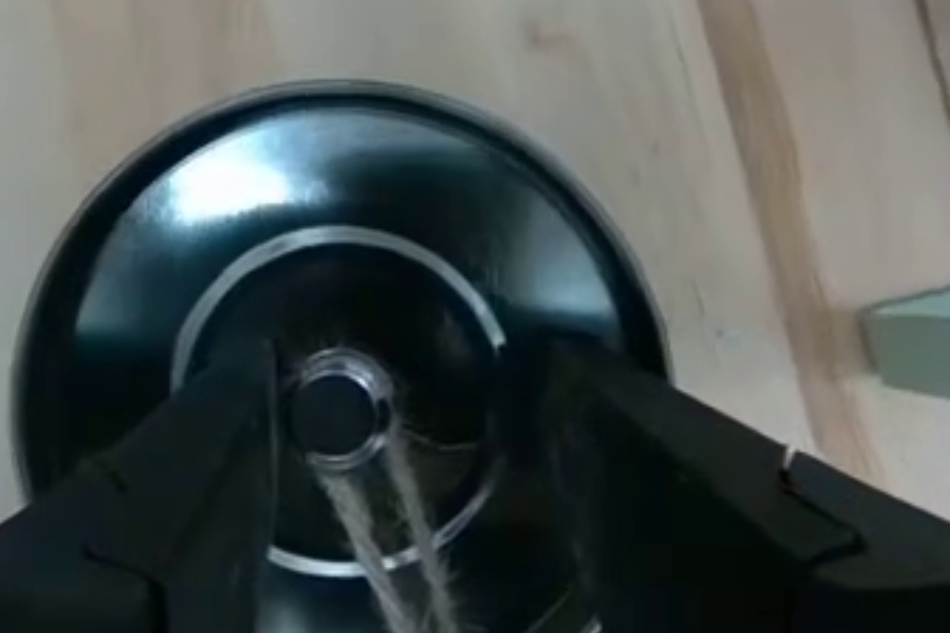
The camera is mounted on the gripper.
The move that takes the tool tip to the lid knob at [337, 408], in its own frame, is 1.1 centimetres to the left, 0.5 centimetres down and 0.6 centimetres forward.
